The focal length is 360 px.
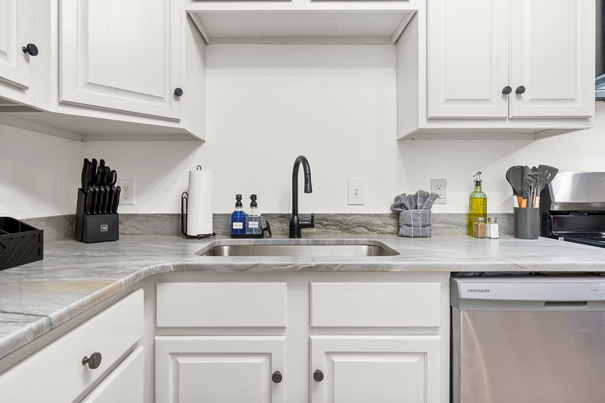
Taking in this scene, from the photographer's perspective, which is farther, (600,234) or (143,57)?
(600,234)

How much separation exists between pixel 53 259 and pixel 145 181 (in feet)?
2.36

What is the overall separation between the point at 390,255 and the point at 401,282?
311mm

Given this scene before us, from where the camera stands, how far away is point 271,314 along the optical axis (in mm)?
1112

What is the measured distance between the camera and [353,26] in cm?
165

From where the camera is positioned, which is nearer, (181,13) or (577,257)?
(577,257)

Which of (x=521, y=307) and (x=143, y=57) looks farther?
(x=143, y=57)

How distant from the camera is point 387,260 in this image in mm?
1109

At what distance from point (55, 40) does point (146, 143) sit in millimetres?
669

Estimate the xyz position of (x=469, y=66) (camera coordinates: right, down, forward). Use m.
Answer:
(0.67, -0.54, 1.46)

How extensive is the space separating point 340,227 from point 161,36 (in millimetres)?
1130

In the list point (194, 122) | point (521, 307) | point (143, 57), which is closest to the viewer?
point (521, 307)

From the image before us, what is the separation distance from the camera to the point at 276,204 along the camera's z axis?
5.88 feet

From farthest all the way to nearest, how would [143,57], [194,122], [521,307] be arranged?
1. [194,122]
2. [143,57]
3. [521,307]

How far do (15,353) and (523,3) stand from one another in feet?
6.26

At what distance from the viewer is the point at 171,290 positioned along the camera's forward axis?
3.62 ft

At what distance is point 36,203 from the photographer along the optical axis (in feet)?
4.76

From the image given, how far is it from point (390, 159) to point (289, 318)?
1.00m

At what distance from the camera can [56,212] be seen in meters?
1.57

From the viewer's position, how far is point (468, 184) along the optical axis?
70.6 inches

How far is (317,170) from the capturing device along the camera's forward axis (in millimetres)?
1794

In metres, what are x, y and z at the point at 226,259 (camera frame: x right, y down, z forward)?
(-0.24, 0.18, 1.13)

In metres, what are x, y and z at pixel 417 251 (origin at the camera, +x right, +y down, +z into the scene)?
(0.40, 0.18, 1.29)
